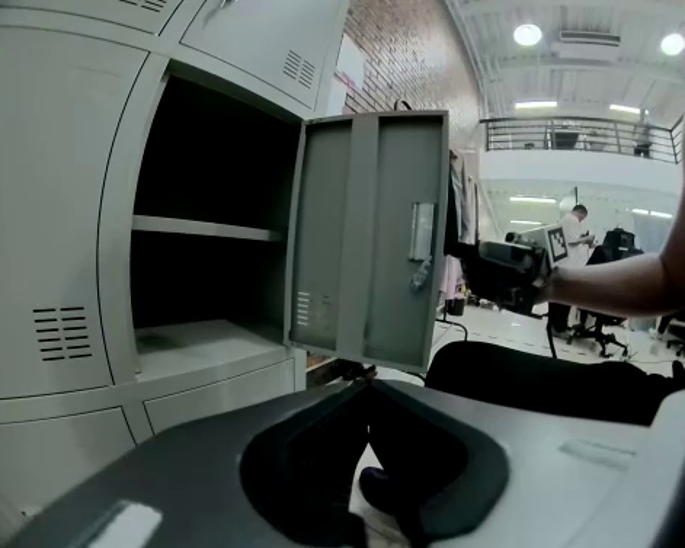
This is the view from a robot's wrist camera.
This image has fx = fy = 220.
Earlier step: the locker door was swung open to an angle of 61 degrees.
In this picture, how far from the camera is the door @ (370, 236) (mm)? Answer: 346
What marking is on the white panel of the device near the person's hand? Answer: It has a black and white square marker pattern on it.
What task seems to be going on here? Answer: Someone seems to be using a hand-held gripper to open or close a locker door.
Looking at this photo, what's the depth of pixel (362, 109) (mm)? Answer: 1222
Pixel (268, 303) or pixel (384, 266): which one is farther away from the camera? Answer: pixel (268, 303)
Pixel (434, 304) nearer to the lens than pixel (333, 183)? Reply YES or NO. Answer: YES
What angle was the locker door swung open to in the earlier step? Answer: It was swung open to 61 degrees.
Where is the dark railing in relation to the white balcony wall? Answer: The dark railing is on top of the white balcony wall.
